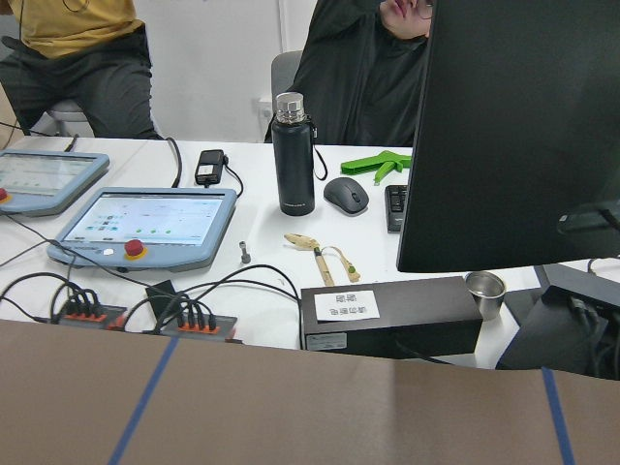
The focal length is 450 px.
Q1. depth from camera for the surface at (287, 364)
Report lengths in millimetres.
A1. 475 millimetres

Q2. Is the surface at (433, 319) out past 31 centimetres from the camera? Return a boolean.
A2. True

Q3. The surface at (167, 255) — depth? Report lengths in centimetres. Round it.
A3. 74 centimetres

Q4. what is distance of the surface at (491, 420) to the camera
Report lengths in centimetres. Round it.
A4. 42 centimetres

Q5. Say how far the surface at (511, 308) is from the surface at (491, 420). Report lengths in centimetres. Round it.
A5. 27 centimetres

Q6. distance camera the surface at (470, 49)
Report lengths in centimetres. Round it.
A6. 36 centimetres

